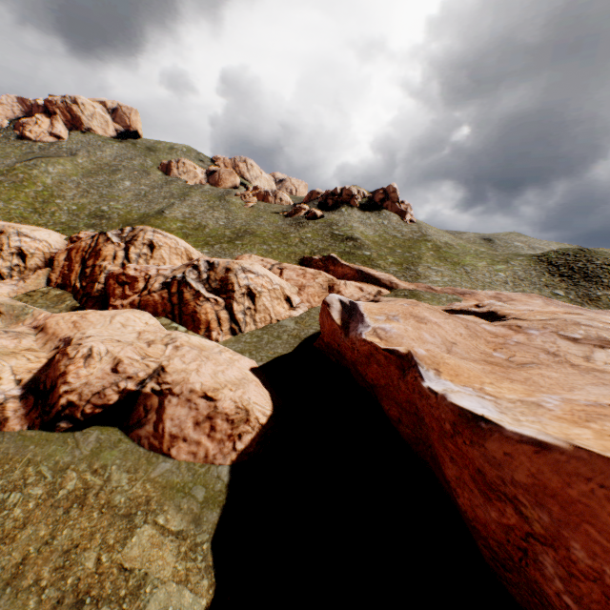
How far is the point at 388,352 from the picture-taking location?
47.6ft

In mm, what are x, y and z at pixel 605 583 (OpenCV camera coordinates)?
(6863, 6363, 6961)

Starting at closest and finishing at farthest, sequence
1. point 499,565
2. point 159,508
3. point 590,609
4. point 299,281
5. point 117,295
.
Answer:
1. point 590,609
2. point 499,565
3. point 159,508
4. point 117,295
5. point 299,281

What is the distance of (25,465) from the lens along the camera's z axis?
1526 cm

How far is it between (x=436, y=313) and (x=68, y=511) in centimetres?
2194

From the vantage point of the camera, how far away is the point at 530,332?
18.2 meters

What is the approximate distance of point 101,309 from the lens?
1232 inches

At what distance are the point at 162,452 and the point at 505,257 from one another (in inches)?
2343

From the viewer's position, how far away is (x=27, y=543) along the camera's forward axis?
12312mm

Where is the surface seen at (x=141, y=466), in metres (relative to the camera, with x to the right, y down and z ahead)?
(-8.46, 8.36, 15.79)

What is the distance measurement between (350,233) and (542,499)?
5778 centimetres

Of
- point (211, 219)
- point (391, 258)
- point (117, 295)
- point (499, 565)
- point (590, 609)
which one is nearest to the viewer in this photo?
point (590, 609)

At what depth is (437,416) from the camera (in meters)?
10.8

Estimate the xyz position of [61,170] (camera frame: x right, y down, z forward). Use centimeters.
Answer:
(-5844, -3236, 7319)

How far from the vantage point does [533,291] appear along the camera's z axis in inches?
1592

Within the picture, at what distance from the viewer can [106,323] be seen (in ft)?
80.2

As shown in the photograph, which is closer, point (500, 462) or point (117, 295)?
point (500, 462)

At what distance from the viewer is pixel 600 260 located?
4325 centimetres

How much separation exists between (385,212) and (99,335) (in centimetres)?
6764

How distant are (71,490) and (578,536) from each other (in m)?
19.2

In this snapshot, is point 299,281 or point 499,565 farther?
point 299,281

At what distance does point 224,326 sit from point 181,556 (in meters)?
18.4

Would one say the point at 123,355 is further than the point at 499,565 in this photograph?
Yes
